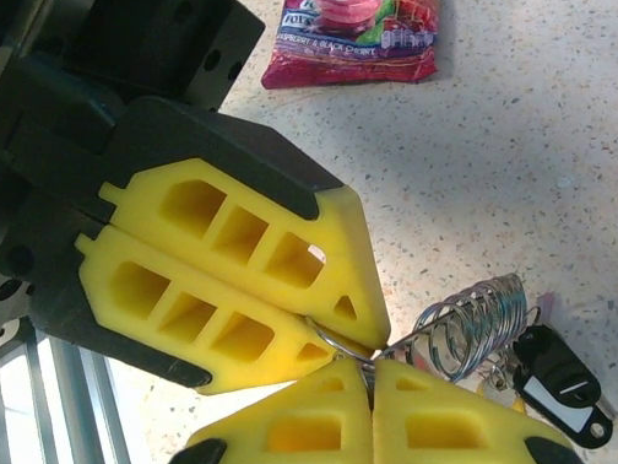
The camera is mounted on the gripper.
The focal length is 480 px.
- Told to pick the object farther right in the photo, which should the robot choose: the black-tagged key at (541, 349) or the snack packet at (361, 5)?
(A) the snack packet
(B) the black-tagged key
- (B) the black-tagged key
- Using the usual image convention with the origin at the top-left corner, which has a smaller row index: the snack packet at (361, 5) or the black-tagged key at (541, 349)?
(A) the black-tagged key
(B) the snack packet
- (B) the snack packet
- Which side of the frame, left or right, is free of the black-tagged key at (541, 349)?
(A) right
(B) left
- (B) left
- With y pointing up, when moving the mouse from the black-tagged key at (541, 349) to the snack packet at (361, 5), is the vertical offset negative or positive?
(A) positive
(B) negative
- (A) positive
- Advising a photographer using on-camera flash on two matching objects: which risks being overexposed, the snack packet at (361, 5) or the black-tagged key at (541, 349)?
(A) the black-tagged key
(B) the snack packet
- (A) the black-tagged key
